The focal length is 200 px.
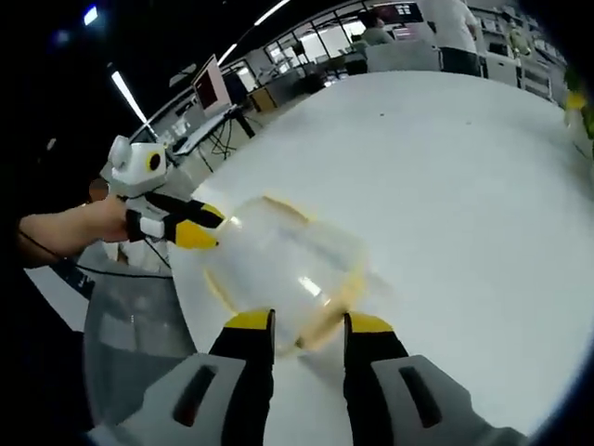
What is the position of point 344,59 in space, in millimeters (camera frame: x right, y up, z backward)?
(1001, 4109, -3467)

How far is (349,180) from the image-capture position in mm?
299

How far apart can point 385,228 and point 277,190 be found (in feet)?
0.729

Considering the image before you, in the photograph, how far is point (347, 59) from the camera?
10.194ft

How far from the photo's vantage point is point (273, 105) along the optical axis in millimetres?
4138

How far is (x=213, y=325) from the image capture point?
23.5 centimetres

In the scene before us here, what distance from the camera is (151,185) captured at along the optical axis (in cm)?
20.2

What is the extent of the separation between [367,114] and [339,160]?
0.701ft

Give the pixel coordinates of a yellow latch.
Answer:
(320, 330)

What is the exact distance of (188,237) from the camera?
0.606 ft

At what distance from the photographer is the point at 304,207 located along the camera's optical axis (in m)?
0.304

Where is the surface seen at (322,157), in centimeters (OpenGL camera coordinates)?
(3.7, 13.8, -37.9)

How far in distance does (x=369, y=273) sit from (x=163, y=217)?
0.237 meters

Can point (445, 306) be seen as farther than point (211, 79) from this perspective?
No

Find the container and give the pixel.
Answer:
(283, 269)

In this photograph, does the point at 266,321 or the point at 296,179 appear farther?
the point at 296,179

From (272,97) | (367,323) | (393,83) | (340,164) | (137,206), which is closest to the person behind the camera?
(367,323)

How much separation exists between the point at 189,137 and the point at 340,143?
0.783 metres

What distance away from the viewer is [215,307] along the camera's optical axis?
0.255 m
